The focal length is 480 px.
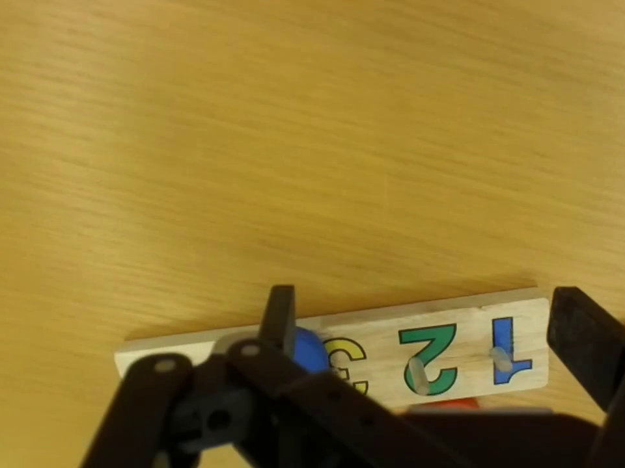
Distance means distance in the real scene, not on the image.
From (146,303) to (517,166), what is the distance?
0.622ft

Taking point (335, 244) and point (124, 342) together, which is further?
point (124, 342)

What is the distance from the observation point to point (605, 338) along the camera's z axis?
0.124 m

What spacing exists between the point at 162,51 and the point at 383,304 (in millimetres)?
152

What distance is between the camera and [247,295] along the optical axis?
24.0 cm

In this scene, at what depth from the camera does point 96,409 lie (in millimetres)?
271

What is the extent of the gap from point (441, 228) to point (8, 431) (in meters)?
0.265

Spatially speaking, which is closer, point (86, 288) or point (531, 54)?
point (531, 54)

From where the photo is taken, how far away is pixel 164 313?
0.806 ft

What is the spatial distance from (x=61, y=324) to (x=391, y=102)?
0.198 m

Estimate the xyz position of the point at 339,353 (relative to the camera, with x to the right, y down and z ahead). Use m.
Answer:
(0.014, 0.060, 0.239)

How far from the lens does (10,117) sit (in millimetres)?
213

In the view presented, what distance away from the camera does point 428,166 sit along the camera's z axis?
0.211 metres

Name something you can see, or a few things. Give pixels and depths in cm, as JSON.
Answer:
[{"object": "blue block", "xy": [308, 350], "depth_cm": 22.5}, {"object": "board", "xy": [471, 351], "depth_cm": 23.6}]

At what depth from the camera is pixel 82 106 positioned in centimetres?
21.0

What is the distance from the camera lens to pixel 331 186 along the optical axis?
0.217 meters

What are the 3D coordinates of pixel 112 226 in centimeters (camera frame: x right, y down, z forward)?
(-9.4, -0.4, 23.0)

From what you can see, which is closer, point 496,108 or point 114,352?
point 496,108
